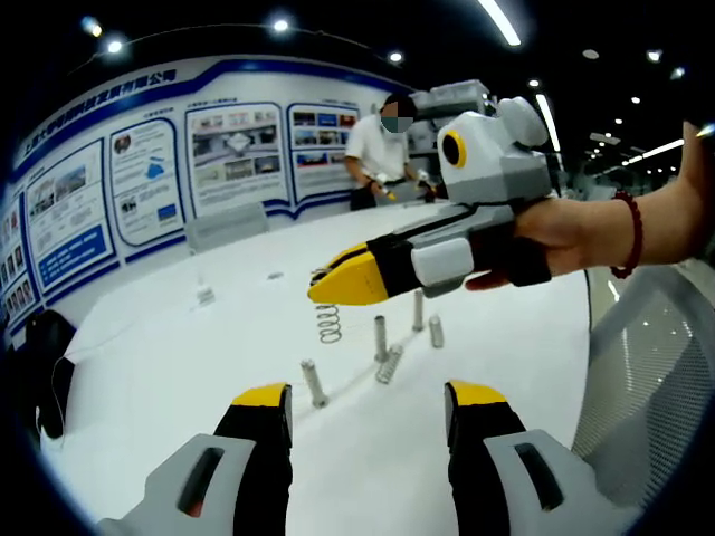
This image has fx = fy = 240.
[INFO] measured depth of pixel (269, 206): 83.8 in
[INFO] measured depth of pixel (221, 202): 70.4 in
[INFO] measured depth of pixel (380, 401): 8.2 in
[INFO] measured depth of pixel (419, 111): 89.0 in
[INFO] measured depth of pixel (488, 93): 70.4 in
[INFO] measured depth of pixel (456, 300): 14.5 in
